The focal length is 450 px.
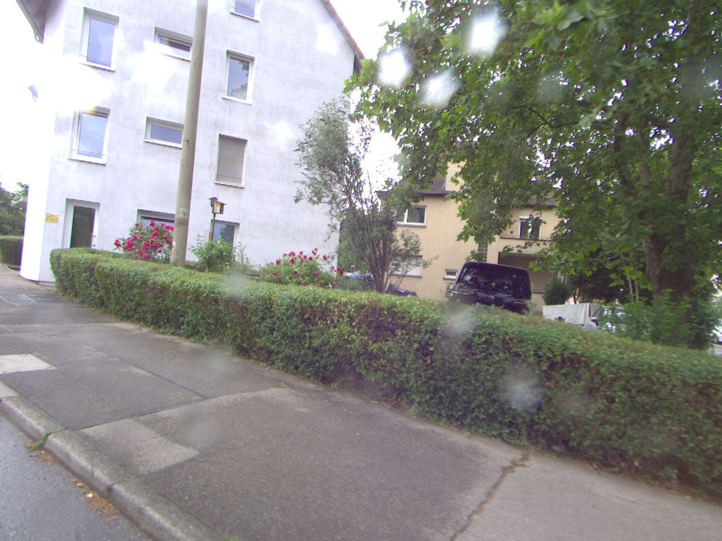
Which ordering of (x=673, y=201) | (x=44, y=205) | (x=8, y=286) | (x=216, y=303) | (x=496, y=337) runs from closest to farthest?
(x=496, y=337) < (x=216, y=303) < (x=673, y=201) < (x=8, y=286) < (x=44, y=205)

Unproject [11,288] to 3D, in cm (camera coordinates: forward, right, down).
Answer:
(1133, -868, 45)

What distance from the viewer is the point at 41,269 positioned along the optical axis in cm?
1294

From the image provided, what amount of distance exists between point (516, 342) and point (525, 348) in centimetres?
8

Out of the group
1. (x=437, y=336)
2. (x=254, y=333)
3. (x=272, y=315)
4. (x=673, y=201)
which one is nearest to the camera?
(x=437, y=336)

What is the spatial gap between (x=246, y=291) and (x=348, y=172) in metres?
2.44

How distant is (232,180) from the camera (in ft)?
49.5

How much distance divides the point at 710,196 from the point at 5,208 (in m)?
84.0

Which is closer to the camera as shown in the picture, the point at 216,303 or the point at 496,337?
the point at 496,337

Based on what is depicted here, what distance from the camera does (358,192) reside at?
794 cm

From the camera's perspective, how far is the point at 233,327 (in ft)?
20.7

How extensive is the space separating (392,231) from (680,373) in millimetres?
5285

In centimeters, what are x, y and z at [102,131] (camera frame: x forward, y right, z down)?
(1397, -789, -409)

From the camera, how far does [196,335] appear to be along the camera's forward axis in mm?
7027

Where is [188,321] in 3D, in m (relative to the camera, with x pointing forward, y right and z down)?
(6.98, -2.67, 0.76)

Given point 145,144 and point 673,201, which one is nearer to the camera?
point 673,201

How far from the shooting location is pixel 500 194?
794 cm

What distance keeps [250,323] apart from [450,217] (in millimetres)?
22496

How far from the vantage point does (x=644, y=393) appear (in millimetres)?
3328

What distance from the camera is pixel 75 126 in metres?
13.5

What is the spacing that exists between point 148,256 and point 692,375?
10.0 metres

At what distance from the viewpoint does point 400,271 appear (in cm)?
761

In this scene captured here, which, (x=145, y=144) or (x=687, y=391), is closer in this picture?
(x=687, y=391)
